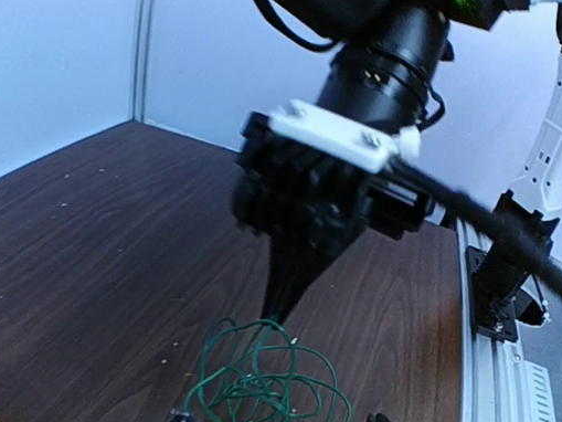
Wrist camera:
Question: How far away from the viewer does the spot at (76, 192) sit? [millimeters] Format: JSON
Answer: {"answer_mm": 487}

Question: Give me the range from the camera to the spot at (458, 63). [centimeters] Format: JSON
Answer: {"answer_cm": 54.9}

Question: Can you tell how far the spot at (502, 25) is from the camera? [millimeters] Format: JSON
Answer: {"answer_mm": 492}

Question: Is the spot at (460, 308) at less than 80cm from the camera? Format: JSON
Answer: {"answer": true}

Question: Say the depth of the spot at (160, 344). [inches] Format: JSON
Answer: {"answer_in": 12.1}

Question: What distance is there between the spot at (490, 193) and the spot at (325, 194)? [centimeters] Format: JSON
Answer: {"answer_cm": 64.9}

